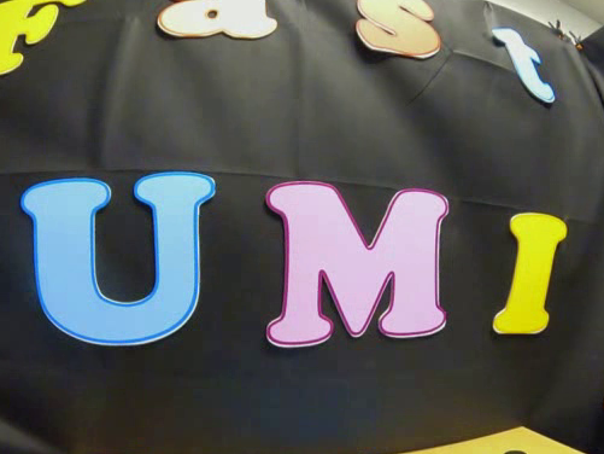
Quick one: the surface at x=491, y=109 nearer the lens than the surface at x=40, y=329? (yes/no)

No.

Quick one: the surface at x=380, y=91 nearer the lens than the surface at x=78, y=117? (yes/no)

No.

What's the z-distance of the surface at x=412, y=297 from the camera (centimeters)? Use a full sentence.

Measured from the camera, the surface at x=412, y=297 is 67.0 cm away.

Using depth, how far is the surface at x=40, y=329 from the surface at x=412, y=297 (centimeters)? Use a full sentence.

The segment joining the surface at x=40, y=329 and the surface at x=412, y=297 has a length of 65.2 cm.

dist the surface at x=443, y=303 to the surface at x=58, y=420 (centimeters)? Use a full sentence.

The actual distance between the surface at x=443, y=303 and the surface at x=58, y=420 is close to 77.5 cm.

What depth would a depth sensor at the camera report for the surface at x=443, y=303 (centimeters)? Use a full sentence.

In camera coordinates, the surface at x=443, y=303 has a depth of 68.4 cm.

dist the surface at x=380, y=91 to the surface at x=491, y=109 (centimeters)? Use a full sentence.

The surface at x=491, y=109 lies at a distance from the surface at x=380, y=91 of about 26.5 cm.

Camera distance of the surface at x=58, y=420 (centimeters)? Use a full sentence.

Along the camera's viewing axis, the surface at x=58, y=420 is 53.9 cm out.

